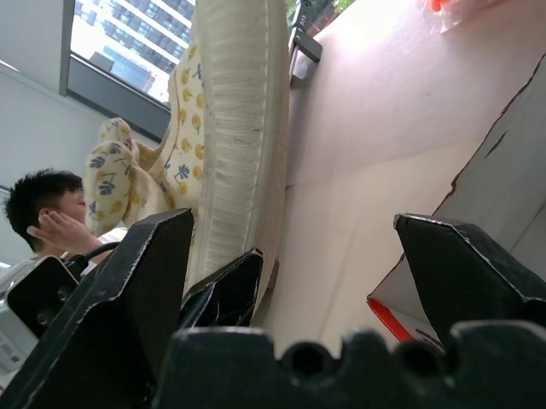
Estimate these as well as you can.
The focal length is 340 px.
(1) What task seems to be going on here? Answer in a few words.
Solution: Unclear, perhaps handling padded bedding
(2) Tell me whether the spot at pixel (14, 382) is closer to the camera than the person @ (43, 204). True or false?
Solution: true
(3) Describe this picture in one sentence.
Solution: A tilted view past black gripper jaws shows a pale surface with a torn-edged cardboard piece, a white padded item with yellow and blue patterned fabric, and a dark-haired person near a window.
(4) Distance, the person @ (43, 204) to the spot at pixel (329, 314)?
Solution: 85.0 cm
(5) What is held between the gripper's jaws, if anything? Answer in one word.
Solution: Nothing
